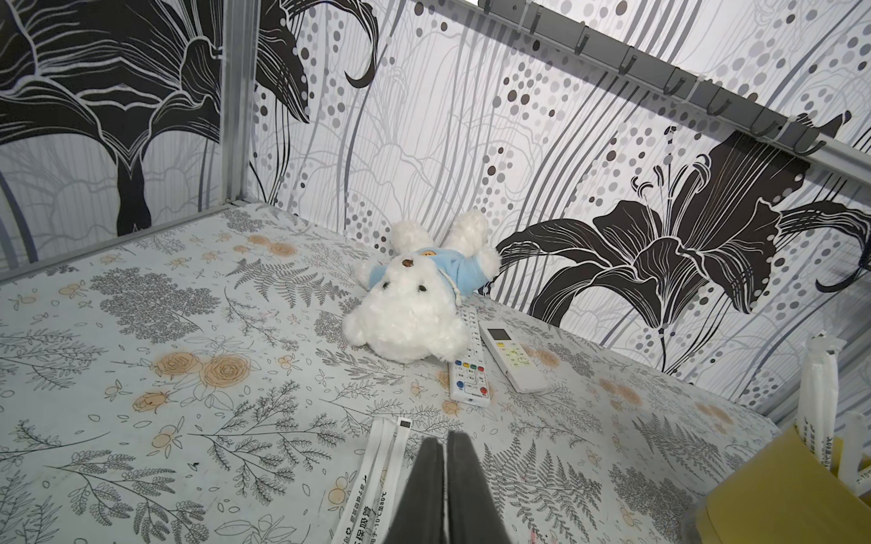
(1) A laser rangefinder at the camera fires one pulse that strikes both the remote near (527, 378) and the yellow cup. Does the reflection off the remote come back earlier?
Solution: No
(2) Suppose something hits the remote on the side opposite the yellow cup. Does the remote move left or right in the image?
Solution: Right
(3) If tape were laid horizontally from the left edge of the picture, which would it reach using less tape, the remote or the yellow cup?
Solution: The remote
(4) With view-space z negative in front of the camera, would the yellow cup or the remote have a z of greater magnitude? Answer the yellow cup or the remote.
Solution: The remote
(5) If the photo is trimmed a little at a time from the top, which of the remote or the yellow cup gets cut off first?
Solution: The remote
